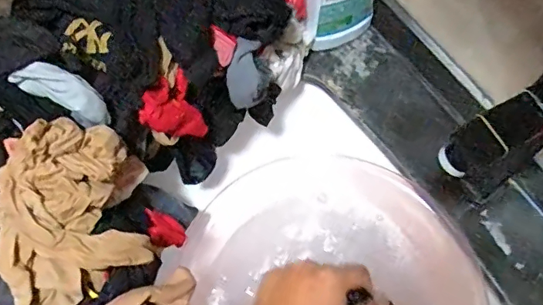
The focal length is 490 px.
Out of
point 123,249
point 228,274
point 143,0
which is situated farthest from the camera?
point 228,274

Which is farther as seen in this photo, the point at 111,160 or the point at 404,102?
the point at 404,102

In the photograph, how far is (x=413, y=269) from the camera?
0.561 meters

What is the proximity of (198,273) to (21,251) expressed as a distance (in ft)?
0.644

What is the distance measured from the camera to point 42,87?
431 millimetres

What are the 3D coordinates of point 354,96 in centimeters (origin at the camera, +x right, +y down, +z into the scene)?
(10.3, -7.0, 60.5)

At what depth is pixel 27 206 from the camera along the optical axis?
0.407 metres

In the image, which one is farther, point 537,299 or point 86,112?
point 537,299

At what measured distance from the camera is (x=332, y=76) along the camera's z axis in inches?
24.27

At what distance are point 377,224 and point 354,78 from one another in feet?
0.608

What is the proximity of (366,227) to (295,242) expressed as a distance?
3.50 inches

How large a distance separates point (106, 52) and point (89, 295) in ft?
0.733

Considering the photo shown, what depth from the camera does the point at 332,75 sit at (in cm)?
61.6

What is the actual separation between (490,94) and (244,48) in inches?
10.60

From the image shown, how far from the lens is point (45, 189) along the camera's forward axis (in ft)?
1.358

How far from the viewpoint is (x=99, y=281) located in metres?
0.444

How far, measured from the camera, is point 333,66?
62.1cm

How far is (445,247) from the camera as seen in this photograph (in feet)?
1.812

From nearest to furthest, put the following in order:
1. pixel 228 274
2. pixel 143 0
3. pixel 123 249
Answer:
pixel 123 249 < pixel 143 0 < pixel 228 274

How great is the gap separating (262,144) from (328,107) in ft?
0.336

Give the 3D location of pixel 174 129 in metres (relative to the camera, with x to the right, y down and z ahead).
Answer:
(-0.096, -0.023, 0.483)

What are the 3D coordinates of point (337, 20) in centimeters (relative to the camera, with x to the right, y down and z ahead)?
(8.0, -16.1, 58.9)

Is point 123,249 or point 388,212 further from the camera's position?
point 388,212
